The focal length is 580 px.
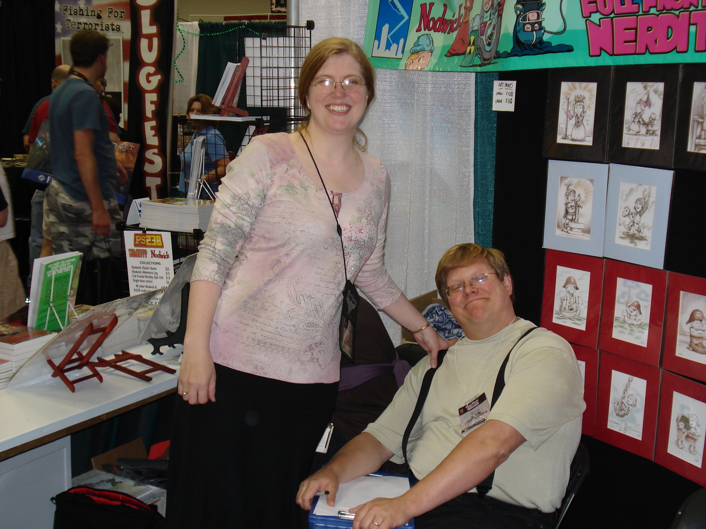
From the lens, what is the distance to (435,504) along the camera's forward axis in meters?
1.23

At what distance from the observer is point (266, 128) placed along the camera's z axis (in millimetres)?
2898

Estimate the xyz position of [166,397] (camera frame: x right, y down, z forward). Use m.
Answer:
(-0.78, 0.56, 2.43)

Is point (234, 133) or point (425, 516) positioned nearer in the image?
point (425, 516)

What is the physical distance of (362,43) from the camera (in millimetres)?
2492

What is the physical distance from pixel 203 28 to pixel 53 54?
167 centimetres

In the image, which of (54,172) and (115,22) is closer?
(54,172)

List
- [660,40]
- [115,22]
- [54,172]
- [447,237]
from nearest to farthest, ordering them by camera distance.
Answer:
[660,40]
[447,237]
[54,172]
[115,22]

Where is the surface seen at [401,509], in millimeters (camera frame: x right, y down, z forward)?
(101, 514, 1223)

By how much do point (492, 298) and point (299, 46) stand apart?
1.71 meters

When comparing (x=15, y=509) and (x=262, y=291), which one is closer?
(x=262, y=291)

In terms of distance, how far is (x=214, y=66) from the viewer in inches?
244

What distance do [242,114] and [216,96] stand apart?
0.65 ft

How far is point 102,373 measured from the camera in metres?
1.78

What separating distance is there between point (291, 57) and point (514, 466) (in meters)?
2.19

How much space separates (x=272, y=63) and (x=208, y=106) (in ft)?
4.55

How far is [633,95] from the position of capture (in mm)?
1770

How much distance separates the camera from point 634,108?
1.77 meters

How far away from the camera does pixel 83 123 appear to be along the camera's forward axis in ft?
9.62

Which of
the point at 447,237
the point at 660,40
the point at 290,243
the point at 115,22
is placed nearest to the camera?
the point at 290,243

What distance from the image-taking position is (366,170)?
1.48 m

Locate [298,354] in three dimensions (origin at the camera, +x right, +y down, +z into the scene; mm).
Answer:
(-122, 201, 1310)

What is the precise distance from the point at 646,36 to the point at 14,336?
2.02 metres
